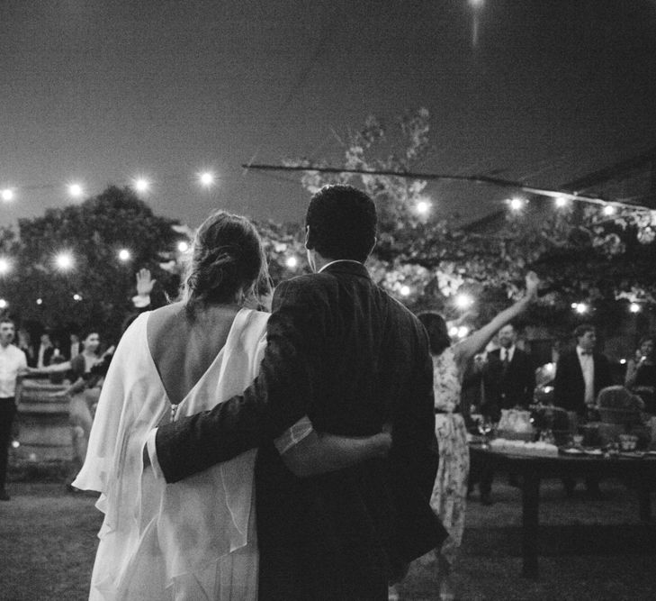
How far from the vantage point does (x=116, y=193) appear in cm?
3822

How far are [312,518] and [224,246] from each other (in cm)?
91

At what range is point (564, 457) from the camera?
5.37 meters

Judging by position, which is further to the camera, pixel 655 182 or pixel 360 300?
pixel 655 182

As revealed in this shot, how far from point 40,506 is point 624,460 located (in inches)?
225

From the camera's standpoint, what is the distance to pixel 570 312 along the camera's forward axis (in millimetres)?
20016

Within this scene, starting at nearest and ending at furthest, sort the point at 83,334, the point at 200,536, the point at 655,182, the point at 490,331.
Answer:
the point at 200,536
the point at 490,331
the point at 655,182
the point at 83,334

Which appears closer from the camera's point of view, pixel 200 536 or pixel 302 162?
pixel 200 536

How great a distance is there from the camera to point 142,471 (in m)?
1.91

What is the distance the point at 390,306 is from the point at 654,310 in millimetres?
14405

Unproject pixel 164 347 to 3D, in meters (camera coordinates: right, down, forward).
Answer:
(-0.48, 0.14, 2.01)

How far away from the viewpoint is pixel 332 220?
6.90 feet

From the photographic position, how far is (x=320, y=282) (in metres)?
1.87

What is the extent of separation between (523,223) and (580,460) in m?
5.64

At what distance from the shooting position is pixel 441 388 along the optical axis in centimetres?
463

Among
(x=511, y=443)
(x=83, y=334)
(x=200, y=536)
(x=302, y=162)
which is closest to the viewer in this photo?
(x=200, y=536)

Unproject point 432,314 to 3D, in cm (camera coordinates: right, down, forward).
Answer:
(69, 9, 458)

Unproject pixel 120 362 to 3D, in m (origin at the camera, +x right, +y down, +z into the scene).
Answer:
(-0.63, 0.19, 2.08)

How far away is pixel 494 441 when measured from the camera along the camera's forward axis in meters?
5.75

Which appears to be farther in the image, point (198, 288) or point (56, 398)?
point (56, 398)

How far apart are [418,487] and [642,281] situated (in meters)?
8.57

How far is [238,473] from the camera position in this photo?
185cm

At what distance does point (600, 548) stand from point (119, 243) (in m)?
32.5
